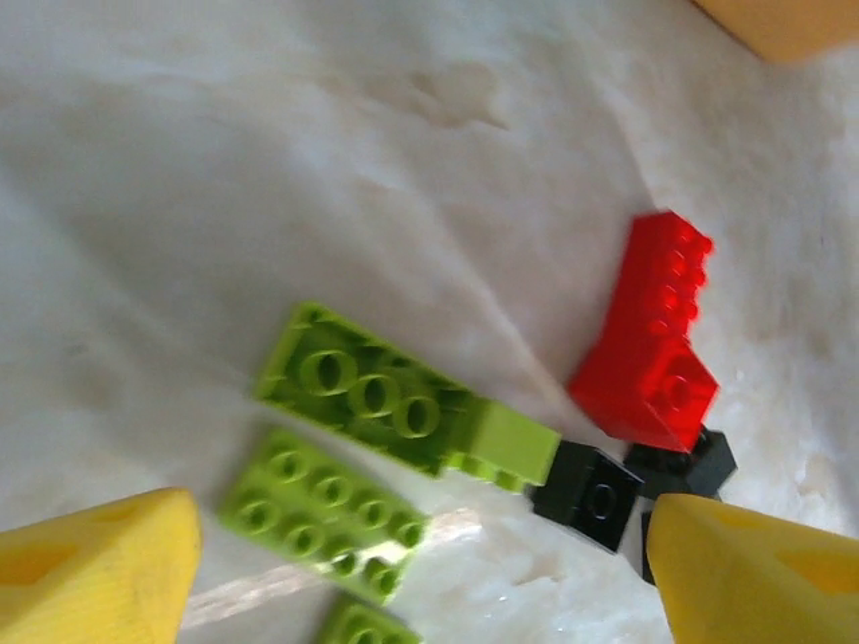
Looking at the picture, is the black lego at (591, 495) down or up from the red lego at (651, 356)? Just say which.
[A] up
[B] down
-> B
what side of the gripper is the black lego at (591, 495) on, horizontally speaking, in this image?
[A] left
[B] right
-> B
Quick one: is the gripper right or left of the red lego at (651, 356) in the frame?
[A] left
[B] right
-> A
